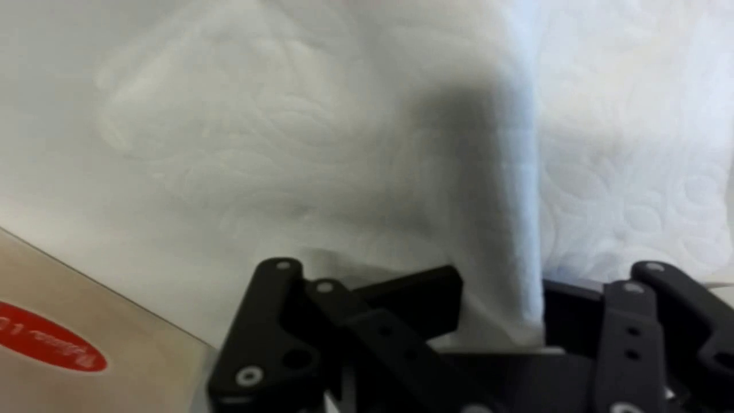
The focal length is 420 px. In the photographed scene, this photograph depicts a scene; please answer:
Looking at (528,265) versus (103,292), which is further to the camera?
(103,292)

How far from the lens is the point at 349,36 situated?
0.119m

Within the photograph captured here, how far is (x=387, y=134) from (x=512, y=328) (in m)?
0.069

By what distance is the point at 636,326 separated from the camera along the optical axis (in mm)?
91

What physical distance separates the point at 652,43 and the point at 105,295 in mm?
213

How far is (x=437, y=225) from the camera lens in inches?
5.39

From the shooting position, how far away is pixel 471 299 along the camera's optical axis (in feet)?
0.435

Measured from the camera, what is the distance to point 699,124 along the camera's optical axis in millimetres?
143

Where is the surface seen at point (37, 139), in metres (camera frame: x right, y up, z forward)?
(-0.105, 0.022, 0.134)

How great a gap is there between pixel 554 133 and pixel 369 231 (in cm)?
7.0

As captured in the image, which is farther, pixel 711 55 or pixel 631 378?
pixel 711 55

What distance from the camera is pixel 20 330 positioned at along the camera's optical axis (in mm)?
142

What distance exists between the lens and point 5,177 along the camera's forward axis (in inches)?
5.56

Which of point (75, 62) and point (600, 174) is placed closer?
point (75, 62)

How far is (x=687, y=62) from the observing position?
0.429 ft

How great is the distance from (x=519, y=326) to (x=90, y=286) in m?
0.159

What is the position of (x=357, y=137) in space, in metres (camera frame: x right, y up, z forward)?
(-0.004, 0.023, 0.133)
